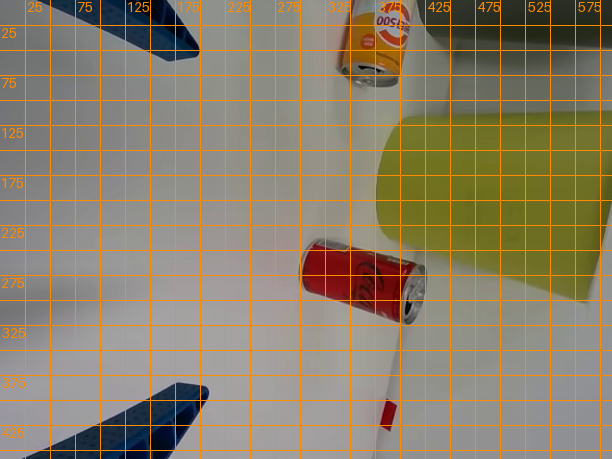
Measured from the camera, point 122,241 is 9.9 inches away.
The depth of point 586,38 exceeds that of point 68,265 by 8.1 inches.
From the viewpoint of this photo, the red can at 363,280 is 14.3 inches away.
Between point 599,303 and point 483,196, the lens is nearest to point 483,196.
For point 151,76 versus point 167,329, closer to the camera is point 151,76.
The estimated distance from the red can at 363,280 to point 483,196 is 6.2 inches.
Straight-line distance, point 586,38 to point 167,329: 19.0 inches.
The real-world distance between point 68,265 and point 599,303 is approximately 22.1 inches.
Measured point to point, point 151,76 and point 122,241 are 3.7 inches apart.
